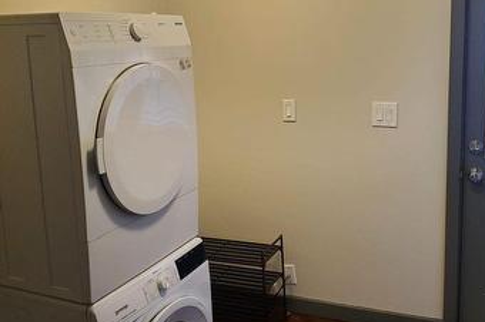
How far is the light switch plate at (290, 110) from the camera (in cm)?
288.5
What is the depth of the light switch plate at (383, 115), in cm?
269.1
